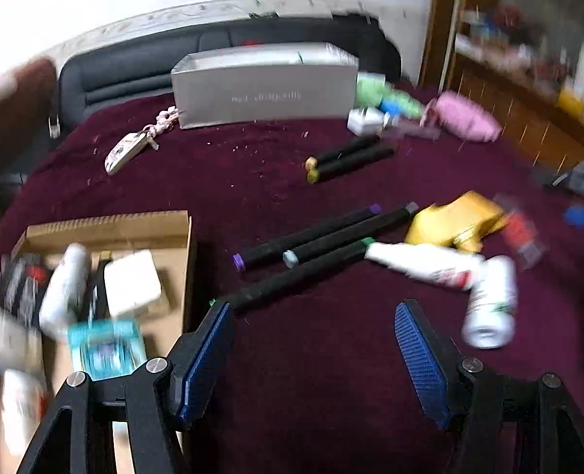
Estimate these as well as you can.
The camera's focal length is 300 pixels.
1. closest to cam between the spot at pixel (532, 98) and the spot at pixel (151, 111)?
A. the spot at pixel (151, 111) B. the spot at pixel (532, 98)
A
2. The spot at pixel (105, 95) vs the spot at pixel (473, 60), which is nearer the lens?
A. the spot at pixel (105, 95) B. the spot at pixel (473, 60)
B
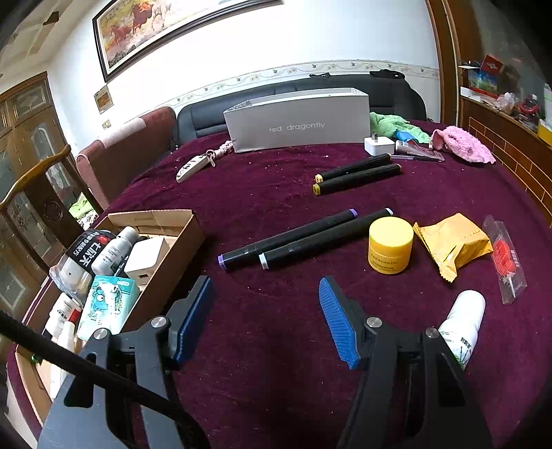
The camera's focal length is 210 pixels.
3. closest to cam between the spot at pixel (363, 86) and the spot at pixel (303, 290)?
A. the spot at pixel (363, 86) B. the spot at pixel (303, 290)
B
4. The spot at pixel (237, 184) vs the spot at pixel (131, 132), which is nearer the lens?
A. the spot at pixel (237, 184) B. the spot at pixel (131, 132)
A
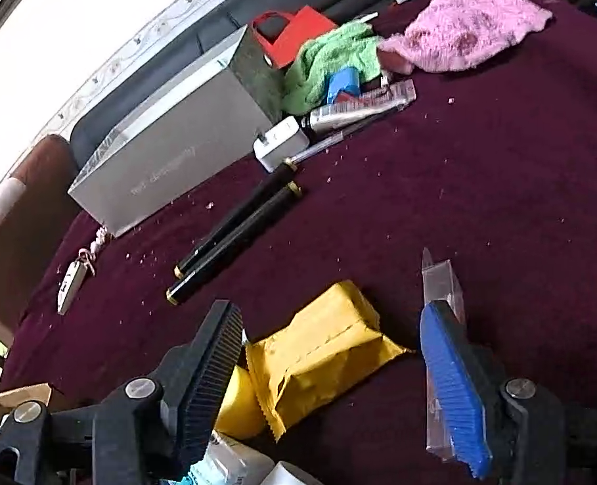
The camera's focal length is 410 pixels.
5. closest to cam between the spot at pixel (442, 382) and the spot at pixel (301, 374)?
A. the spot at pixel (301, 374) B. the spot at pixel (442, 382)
B
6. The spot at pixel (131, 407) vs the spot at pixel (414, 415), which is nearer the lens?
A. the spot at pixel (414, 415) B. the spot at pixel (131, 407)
B
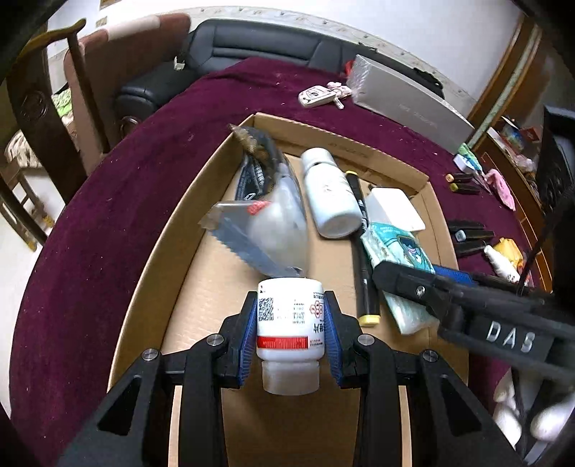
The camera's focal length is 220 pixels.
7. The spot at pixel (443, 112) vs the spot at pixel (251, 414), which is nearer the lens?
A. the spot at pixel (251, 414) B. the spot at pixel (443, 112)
A
